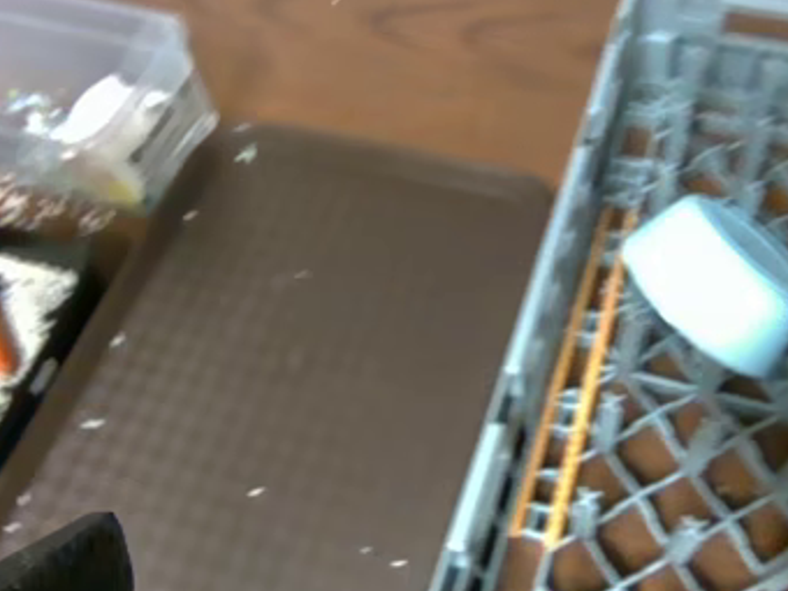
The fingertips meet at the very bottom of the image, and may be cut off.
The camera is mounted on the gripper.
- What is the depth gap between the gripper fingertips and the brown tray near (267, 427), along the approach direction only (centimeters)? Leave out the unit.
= 34.2
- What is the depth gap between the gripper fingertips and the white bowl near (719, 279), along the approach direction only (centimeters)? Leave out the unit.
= 29.7
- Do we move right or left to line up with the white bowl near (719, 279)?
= right
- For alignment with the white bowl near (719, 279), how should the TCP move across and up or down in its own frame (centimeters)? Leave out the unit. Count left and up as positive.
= [-11.0, -8.6]
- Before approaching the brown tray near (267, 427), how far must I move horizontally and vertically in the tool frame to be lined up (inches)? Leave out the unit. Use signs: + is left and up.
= [6.4, -8.4]
